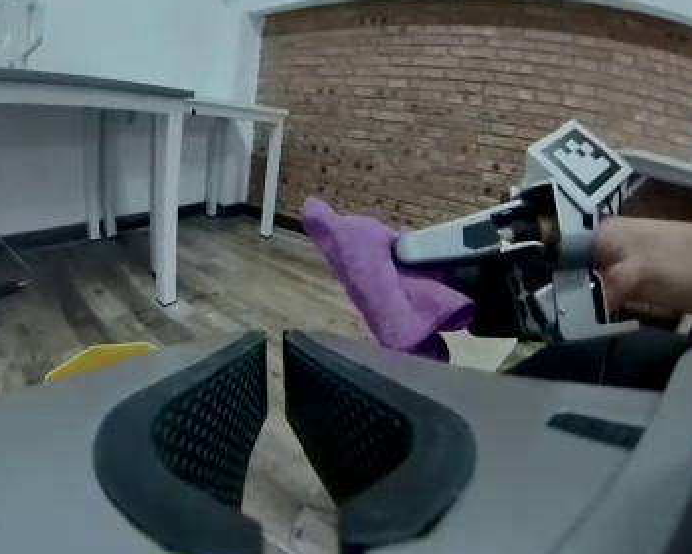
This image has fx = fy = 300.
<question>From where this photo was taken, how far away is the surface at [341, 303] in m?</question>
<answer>About 1.26 m.</answer>
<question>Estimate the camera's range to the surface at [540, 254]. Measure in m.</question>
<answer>About 0.21 m.</answer>
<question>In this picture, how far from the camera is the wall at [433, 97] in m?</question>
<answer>About 1.32 m.</answer>
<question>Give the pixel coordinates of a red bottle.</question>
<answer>Not in view.</answer>
